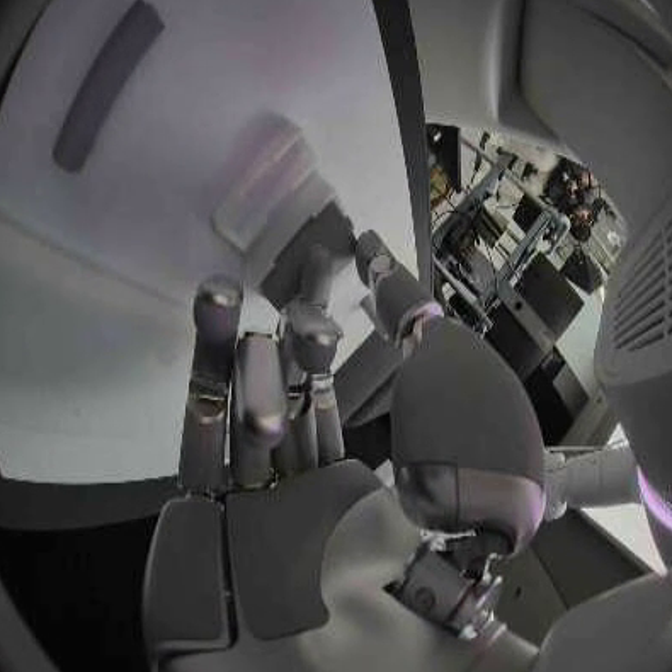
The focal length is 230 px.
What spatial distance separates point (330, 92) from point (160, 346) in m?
0.15

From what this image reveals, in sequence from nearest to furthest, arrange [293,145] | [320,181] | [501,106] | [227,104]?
1. [227,104]
2. [293,145]
3. [320,181]
4. [501,106]

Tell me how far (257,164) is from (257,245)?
0.136ft

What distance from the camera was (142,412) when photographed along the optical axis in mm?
139

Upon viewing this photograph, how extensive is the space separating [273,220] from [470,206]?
1198 millimetres

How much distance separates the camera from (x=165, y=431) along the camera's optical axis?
0.18 metres

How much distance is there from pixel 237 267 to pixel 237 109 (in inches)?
2.92

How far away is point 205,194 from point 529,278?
1344mm

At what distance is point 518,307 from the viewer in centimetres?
89.0

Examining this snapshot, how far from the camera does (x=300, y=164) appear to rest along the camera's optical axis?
0.349 feet

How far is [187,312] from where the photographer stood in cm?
12.4

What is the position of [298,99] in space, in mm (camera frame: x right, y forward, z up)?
(-19, 87, 92)

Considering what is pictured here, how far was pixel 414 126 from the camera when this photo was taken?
137 mm

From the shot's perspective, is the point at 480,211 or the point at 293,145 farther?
the point at 480,211

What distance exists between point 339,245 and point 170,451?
0.25 m

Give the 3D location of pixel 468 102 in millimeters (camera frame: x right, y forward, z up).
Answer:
(146, 176, 207)

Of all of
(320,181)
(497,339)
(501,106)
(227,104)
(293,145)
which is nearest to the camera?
(227,104)

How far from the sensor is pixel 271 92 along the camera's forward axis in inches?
3.09

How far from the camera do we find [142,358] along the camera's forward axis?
4.37 inches

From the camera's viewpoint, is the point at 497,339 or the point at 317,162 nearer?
the point at 317,162

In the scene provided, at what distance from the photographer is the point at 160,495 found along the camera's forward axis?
26.8 centimetres

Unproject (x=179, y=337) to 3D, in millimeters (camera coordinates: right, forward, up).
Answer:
(-101, 128, -1)

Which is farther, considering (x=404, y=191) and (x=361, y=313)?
(x=361, y=313)
